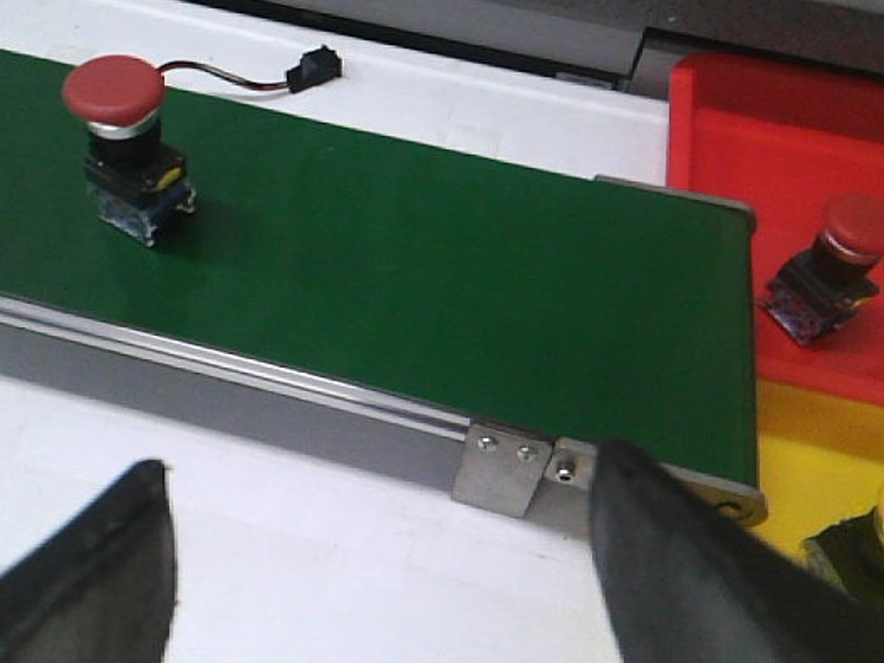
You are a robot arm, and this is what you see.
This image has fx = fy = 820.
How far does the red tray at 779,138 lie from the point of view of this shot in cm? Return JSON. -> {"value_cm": 53.1}
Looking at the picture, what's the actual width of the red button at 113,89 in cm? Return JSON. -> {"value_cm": 3.8}
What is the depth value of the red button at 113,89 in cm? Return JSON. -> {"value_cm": 32.6}
